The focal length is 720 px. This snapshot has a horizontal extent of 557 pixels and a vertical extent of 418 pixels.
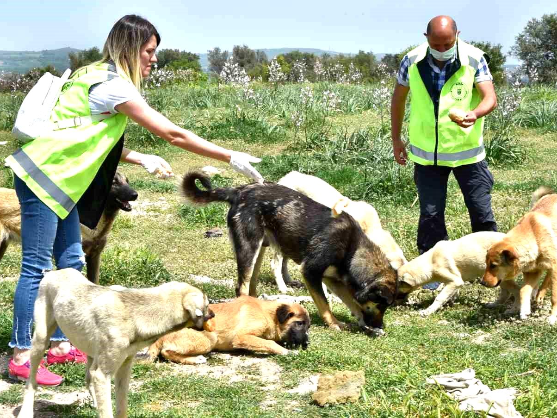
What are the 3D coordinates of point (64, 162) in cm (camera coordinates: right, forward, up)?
(-131, 440, 29)

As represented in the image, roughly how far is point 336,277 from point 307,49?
7016cm

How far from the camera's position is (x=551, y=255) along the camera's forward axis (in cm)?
622

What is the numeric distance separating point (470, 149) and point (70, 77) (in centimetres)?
384

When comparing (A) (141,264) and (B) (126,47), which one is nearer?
(B) (126,47)

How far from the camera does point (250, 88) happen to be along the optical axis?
18212 millimetres

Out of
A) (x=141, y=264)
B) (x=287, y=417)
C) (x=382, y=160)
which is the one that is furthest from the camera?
(x=382, y=160)

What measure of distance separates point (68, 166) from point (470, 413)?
9.07 feet

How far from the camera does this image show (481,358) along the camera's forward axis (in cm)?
512

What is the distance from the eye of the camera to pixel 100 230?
6.49 m

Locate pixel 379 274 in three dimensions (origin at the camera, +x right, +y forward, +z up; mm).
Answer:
(858, 6132, -556)

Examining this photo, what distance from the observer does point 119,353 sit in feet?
12.4

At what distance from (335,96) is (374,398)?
1385cm

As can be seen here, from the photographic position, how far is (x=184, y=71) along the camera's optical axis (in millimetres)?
23480

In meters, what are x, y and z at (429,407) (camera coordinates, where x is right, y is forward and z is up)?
(0.85, 4.08, -1.12)

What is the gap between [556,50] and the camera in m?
37.9

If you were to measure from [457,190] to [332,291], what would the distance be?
4636mm

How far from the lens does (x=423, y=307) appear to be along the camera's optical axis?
697cm

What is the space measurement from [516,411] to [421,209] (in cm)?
343

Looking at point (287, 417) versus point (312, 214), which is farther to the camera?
point (312, 214)

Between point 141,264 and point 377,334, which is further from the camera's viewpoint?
point 141,264

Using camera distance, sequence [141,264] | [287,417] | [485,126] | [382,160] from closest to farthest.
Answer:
[287,417], [141,264], [382,160], [485,126]

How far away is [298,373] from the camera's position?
5115 millimetres
